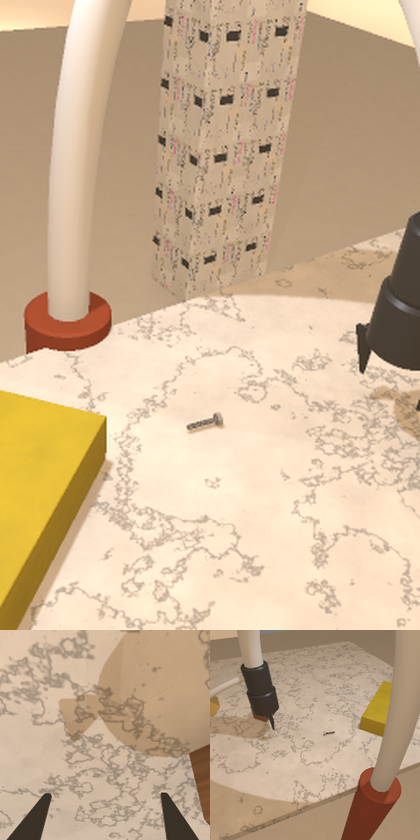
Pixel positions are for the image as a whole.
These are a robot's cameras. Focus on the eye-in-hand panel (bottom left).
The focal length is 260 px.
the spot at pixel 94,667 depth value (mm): 130
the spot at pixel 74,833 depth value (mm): 229
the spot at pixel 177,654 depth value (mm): 121
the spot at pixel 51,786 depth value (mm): 190
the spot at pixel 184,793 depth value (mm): 183
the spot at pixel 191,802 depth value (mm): 189
